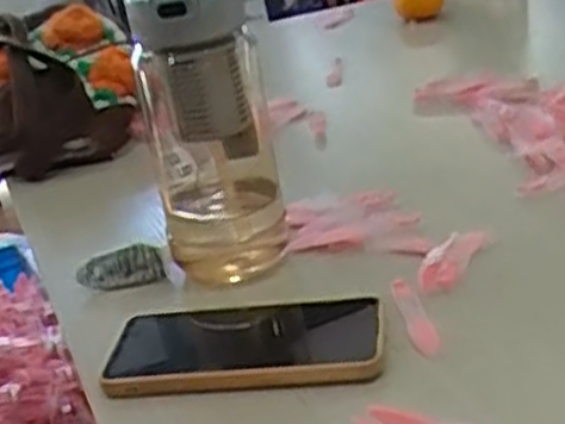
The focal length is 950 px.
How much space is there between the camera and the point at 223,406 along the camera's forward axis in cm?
50.2

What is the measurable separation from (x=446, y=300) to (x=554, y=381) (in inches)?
3.01

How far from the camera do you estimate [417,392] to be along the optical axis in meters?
0.497

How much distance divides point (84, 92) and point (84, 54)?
0.245ft

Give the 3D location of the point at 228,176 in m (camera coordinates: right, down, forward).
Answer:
(-0.036, -0.023, 0.637)

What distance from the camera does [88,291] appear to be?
631 millimetres

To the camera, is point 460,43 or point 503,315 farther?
point 460,43

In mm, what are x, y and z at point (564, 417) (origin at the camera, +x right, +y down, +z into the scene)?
(157, 115, 523)

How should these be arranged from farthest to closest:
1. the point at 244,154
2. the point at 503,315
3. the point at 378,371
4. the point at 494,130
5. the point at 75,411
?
the point at 75,411 > the point at 494,130 > the point at 244,154 > the point at 503,315 > the point at 378,371

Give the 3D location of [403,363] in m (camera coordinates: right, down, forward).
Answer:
(0.065, 0.082, 0.508)

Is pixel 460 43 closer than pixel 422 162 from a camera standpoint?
No

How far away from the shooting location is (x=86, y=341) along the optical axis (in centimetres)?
58.5

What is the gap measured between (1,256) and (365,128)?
2.545 ft

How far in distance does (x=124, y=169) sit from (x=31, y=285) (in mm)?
620

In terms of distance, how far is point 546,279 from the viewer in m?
0.558

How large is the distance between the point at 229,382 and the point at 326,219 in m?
0.200

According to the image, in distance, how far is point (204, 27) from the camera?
0.549m

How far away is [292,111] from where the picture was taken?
906 mm

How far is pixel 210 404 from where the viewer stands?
50.7cm

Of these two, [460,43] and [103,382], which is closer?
[103,382]

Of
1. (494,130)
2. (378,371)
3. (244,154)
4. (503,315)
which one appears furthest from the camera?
(494,130)

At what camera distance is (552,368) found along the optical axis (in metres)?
0.528

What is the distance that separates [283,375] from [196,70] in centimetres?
18.4
